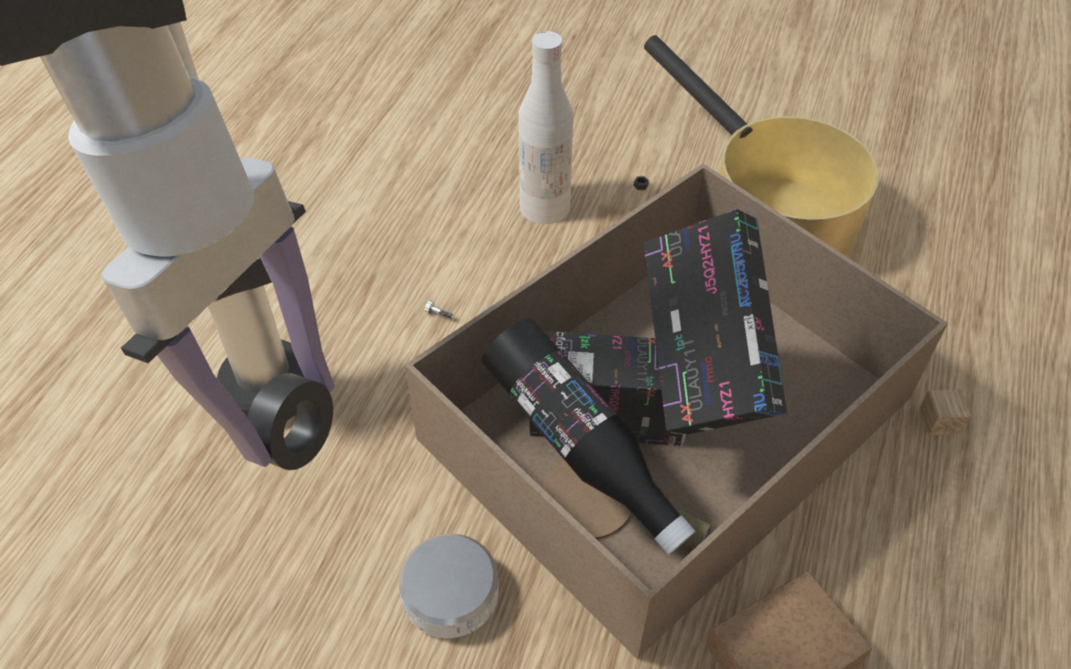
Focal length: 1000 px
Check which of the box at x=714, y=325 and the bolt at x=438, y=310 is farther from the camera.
bolt
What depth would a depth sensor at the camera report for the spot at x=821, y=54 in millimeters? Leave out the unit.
1383
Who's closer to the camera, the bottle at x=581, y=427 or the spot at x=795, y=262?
bottle at x=581, y=427
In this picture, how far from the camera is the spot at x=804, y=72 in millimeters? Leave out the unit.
1357
